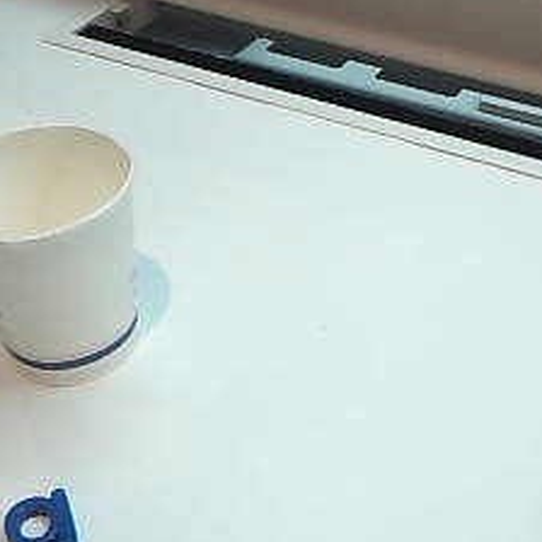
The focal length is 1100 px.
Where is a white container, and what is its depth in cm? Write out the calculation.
Pixel: (32, 202)
Edges: (30, 129), (39, 378)
Span in the image = √((39 − 30)² + (378 − 129)²) = 249 px
Actual span ≈ 10.0 cm
Depth = focal length × actual span / span in the image = 1100 × 10.0 / 249 = 44.2 cm
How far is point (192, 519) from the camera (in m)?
0.396
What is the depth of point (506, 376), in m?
0.453
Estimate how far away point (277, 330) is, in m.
0.475
